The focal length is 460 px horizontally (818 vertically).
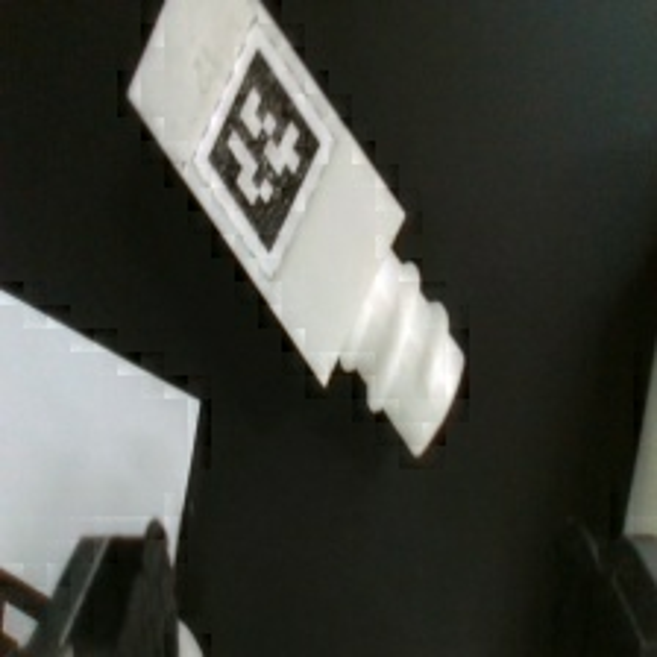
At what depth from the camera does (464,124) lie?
0.135m

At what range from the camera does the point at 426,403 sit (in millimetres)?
115

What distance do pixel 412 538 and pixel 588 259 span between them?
0.068 m

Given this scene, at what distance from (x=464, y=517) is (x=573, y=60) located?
0.080m

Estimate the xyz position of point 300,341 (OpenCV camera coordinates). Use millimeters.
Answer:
(-8, 3, 112)

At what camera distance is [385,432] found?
5.51 inches

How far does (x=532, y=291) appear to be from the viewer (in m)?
0.134

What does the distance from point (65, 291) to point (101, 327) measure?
0.013 m

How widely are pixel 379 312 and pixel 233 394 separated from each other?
5.3 centimetres

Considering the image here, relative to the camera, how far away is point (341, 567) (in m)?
0.143

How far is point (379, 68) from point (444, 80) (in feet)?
0.062

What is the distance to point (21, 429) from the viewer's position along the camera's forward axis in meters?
0.150

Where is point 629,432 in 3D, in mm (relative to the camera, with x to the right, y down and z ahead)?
(85, 18, 133)

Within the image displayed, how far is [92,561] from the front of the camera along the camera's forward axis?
0.241 ft

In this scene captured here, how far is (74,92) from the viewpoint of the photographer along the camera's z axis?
5.71 inches

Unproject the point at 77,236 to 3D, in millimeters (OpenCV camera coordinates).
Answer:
(-80, -15, 146)

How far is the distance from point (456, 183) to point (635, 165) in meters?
0.049

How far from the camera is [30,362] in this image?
149mm
